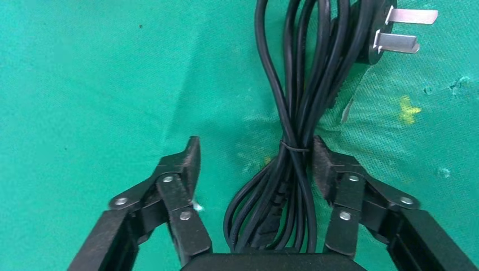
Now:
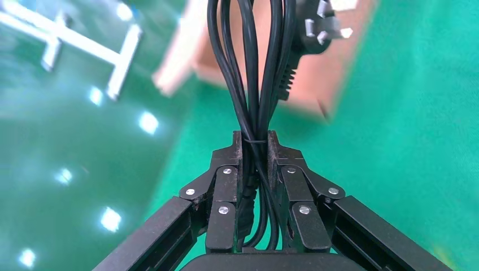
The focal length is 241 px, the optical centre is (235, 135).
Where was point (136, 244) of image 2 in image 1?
on the gripper
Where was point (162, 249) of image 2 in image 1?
on the gripper
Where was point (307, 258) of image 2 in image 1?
on the gripper
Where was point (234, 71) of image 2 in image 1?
moved
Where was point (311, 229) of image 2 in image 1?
on the gripper
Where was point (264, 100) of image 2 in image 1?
moved
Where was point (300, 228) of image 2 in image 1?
on the gripper
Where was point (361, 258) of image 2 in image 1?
on the gripper
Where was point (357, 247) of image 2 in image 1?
on the gripper
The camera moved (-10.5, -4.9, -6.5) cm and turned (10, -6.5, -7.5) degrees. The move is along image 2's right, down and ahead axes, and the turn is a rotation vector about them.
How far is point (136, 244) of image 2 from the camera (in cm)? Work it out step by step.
In image 1: it moves with the camera, so can't triangulate
Depth ≈ 7.9 cm
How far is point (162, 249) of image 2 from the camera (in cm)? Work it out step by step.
In image 1: it moves with the camera, so can't triangulate
Depth ≈ 8.6 cm
